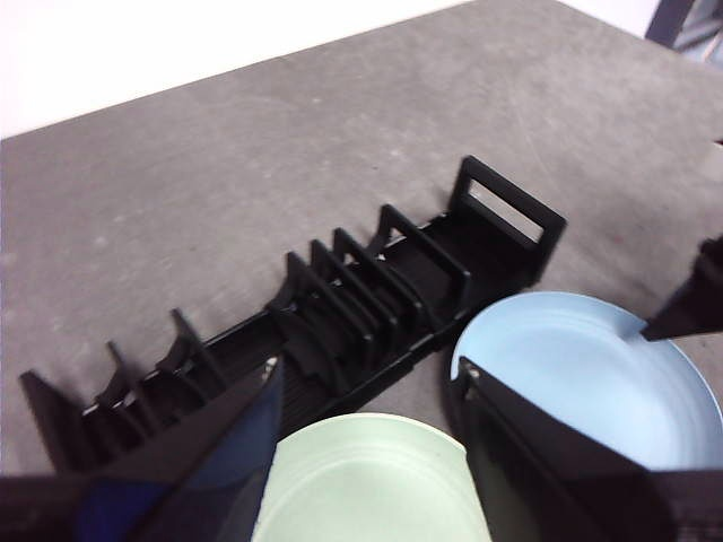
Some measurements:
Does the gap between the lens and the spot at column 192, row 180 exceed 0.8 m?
nope
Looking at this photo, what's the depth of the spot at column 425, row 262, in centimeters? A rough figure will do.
46
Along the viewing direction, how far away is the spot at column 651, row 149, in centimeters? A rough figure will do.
65
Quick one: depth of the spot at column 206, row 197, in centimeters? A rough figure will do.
56
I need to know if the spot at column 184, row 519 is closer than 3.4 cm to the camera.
nope
